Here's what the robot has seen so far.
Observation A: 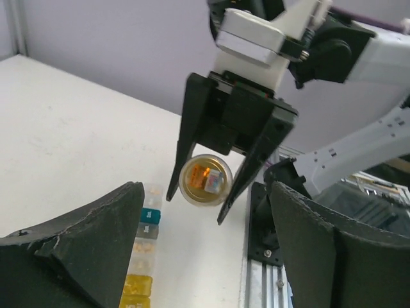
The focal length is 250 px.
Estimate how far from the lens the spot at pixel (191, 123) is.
23.1 centimeters
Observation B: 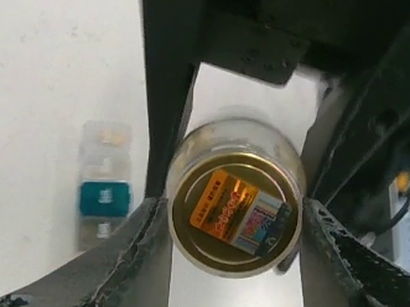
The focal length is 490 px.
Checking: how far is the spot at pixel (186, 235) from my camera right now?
14.0 centimeters
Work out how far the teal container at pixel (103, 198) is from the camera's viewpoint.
38.2 centimeters
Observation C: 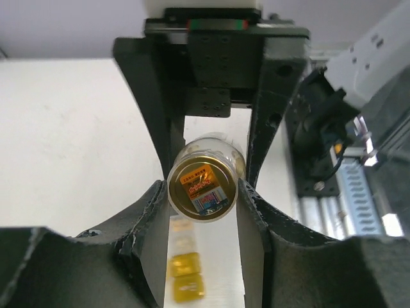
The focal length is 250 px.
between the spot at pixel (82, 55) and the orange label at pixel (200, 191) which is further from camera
the spot at pixel (82, 55)
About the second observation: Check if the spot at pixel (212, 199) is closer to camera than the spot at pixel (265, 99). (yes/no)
yes
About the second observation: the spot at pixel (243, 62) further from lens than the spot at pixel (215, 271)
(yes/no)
yes
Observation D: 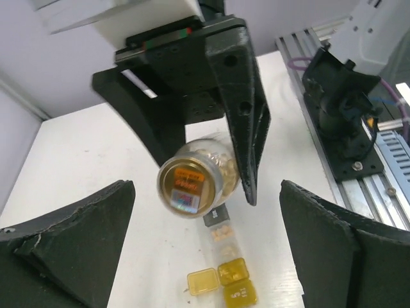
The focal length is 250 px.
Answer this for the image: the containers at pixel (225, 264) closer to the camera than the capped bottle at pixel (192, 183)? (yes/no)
no
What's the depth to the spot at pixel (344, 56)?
30.6 centimeters
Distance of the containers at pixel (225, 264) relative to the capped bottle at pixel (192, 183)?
24.0 centimeters
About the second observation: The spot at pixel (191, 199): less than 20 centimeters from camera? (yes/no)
yes
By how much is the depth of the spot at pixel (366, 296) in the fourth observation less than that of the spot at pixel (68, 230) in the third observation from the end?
31.8 centimeters
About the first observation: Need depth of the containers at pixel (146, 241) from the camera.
39.9 centimeters
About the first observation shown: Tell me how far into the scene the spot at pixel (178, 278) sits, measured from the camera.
39.3 centimeters
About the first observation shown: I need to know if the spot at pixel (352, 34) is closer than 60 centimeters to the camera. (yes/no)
yes
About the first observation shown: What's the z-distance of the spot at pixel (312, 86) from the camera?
65.1 centimeters
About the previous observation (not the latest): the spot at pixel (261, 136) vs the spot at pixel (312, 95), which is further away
the spot at pixel (312, 95)
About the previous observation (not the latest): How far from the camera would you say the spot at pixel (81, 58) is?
66.3 centimeters
